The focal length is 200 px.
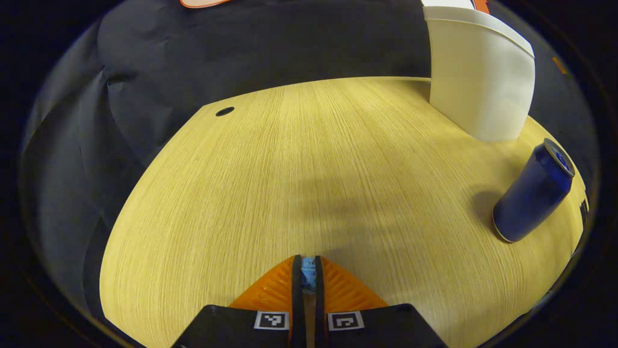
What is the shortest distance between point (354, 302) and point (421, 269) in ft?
0.28

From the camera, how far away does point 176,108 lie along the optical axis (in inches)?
19.09

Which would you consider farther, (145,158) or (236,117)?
(145,158)

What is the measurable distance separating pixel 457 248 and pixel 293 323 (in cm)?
15.8

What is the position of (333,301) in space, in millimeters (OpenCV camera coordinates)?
(13, 75, 78)

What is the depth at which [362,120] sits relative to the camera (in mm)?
290

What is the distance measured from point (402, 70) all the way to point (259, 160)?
48.2 centimetres

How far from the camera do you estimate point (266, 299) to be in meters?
0.08

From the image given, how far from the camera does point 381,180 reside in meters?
0.20

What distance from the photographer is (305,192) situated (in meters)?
0.20

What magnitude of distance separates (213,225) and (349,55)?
1.687 feet

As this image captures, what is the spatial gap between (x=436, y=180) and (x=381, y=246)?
0.365ft

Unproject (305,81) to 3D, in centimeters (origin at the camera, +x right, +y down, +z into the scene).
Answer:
(-1.0, -28.9, 47.5)

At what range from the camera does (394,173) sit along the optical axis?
202 millimetres

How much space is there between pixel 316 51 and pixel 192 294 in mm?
570

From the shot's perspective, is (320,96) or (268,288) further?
(320,96)

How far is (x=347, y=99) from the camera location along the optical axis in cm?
35.5

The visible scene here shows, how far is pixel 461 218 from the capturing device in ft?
0.48

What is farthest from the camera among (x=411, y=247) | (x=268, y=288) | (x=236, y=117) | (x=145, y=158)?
(x=145, y=158)

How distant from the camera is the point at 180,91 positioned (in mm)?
437

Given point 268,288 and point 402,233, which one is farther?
point 402,233

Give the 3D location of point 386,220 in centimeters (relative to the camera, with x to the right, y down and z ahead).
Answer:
(7.2, 4.9, 16.3)

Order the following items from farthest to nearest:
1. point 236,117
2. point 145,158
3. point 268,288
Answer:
point 145,158 → point 236,117 → point 268,288
